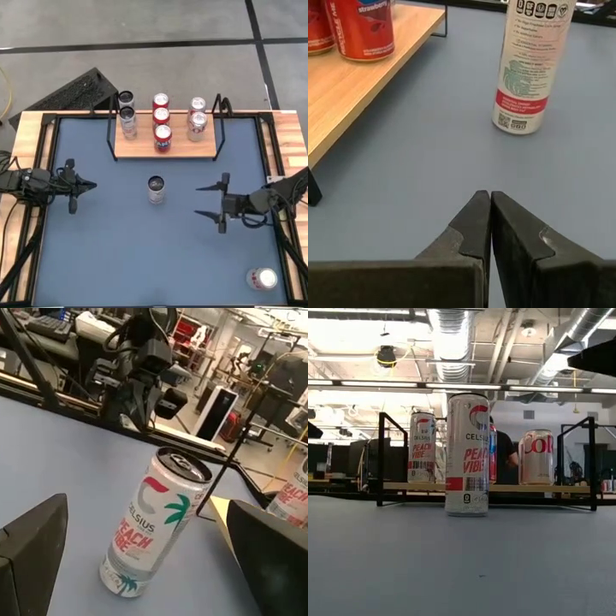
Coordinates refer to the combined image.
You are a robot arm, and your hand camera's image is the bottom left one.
Operator: Report the distance the can at (150, 521) lies ahead of the fingertips along the gripper's heading.
Robot: 11.4cm along the approach axis.
Operator: Compute the up-down displacement of the can at (150, 521) from the gripper's pointing axis in the gripper's own frame.
Robot: 7.7cm down.
